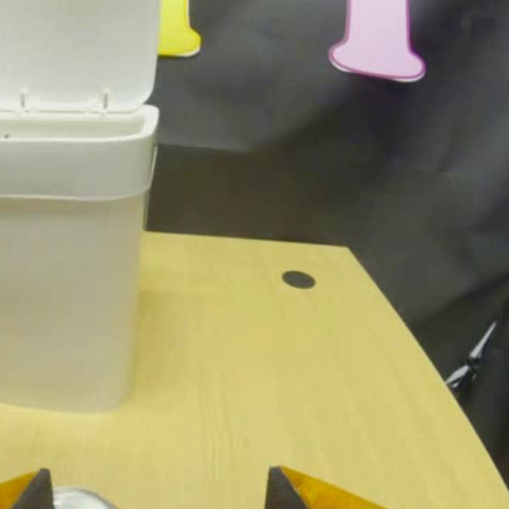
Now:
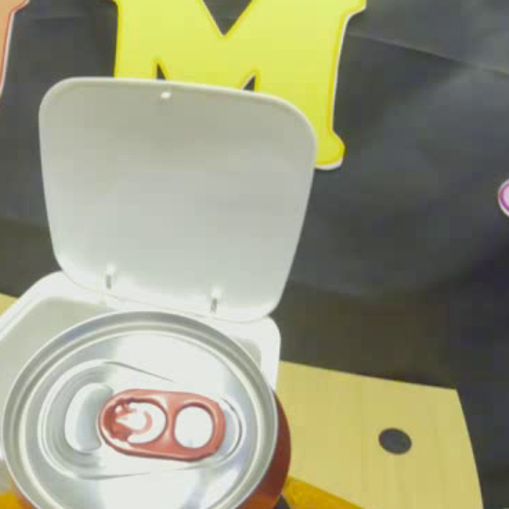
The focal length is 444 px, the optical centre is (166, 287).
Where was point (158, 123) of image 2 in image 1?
out of view
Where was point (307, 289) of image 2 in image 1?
[181, 150]
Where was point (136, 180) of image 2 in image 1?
[45, 18]
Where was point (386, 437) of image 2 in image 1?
[289, 277]
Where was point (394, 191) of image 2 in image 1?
[243, 67]
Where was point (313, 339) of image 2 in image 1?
[198, 203]
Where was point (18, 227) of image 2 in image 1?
out of view
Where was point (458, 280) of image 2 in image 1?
[315, 133]
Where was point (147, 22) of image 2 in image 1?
out of view
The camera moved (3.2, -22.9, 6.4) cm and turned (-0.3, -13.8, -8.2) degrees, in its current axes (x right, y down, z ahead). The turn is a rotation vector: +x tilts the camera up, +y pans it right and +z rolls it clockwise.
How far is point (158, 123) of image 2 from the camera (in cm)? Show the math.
Match in image 1: out of view, so can't triangulate
Depth by eye: about 26.7 cm
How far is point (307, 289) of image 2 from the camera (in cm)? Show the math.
Match in image 1: (181, 150)
Lens distortion: too large to triangulate
Depth by eye: about 60.3 cm
